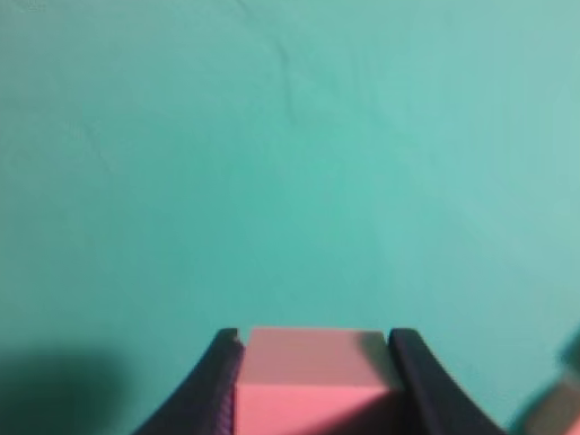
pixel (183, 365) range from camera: 249 mm
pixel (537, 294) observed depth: 252 mm
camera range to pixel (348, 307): 252 mm
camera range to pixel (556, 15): 249 mm
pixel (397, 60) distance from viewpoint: 247 mm
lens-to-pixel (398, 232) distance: 251 mm
